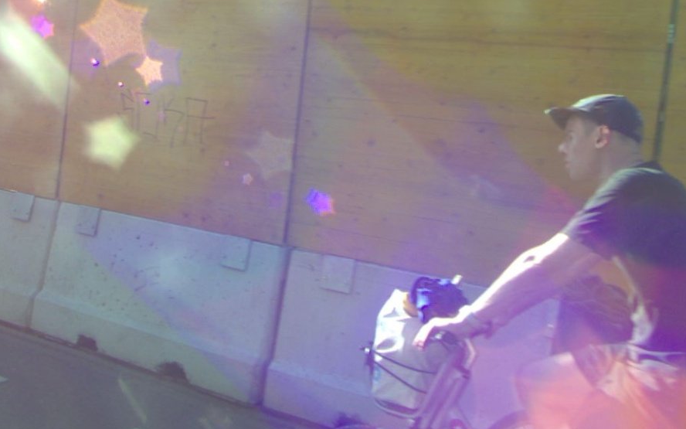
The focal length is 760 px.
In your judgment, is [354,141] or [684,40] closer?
[684,40]

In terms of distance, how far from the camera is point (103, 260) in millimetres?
5475

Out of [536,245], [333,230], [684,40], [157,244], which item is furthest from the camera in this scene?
[157,244]

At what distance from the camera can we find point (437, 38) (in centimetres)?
465

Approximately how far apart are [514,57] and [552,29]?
9.3 inches

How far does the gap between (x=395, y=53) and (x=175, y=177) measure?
1.75 metres

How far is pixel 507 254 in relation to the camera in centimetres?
461

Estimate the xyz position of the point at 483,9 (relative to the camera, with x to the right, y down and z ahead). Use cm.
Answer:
(79, -114, 455)

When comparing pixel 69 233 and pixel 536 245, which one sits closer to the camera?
pixel 536 245

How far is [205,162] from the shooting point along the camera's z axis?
5227 millimetres

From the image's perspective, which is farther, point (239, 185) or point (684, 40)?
point (239, 185)

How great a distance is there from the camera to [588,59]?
4.41 m

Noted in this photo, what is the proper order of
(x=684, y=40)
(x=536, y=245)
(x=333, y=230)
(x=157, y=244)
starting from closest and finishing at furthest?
(x=684, y=40)
(x=536, y=245)
(x=333, y=230)
(x=157, y=244)

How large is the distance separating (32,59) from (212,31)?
5.60 ft

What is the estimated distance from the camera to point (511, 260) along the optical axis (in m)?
4.62

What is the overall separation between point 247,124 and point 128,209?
114 cm

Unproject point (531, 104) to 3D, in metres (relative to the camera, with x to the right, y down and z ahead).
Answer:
(1.03, -0.60, 4.52)

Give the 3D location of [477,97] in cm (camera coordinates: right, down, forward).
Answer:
(76, -66, 462)

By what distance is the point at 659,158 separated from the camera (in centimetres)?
254

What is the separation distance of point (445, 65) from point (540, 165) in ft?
2.52

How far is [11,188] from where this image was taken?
587cm

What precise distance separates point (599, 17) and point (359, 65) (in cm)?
134

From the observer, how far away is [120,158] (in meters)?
5.49
